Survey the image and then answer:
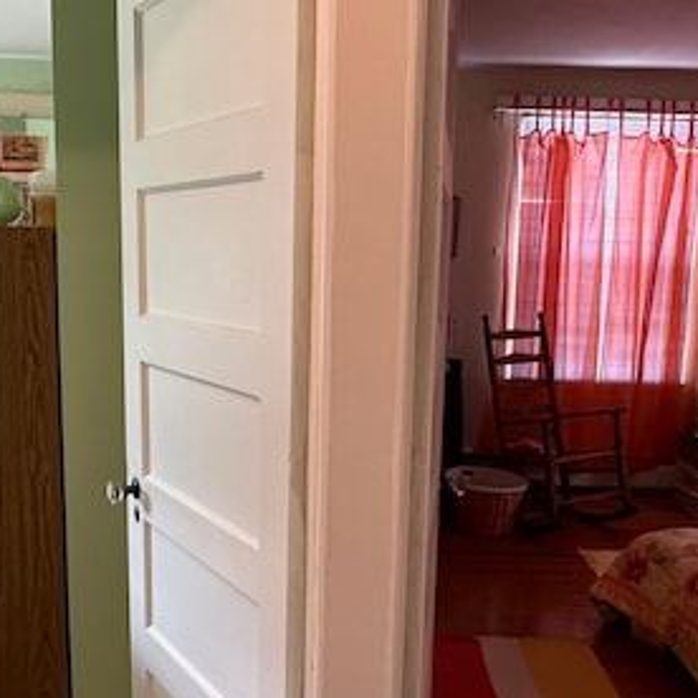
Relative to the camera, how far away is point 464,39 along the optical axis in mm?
4285

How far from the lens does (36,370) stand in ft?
6.98

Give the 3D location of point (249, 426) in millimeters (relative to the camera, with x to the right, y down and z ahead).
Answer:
(-168, 133, 1417)

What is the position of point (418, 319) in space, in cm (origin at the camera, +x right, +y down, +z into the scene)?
(10, -4, 128)

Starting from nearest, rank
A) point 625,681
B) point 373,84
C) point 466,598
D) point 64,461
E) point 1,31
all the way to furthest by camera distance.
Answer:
point 373,84, point 64,461, point 625,681, point 466,598, point 1,31

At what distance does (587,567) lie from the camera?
4.04 m

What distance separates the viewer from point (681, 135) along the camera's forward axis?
506cm

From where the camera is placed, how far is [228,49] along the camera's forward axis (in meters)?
1.45

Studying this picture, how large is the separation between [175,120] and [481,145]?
12.0 feet

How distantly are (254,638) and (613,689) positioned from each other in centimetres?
185

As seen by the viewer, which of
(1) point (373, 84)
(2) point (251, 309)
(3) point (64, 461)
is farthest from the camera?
(3) point (64, 461)

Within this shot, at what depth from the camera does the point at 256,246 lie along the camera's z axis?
1.38 m

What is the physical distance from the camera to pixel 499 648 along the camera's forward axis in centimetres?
309

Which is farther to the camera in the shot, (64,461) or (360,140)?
(64,461)

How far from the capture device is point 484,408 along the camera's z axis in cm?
517

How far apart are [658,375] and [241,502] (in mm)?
4236

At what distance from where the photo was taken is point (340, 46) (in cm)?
115

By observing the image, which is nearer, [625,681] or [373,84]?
[373,84]

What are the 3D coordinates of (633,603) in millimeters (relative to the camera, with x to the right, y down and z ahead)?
(1027, 928, 3057)

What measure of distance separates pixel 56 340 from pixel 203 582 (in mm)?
845

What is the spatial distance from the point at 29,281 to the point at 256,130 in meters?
1.01

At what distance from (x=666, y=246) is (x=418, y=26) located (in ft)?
14.0

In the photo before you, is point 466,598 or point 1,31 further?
point 1,31
